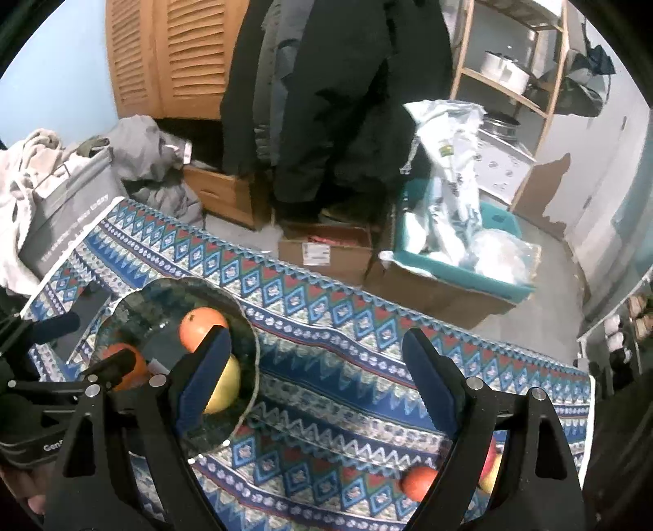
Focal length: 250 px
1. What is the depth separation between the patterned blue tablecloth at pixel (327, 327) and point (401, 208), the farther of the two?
22.4 cm.
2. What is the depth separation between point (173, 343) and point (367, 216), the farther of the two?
52.5 cm.
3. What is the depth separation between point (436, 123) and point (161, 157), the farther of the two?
28.1 cm.
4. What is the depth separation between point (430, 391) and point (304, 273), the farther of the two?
28.5 cm.
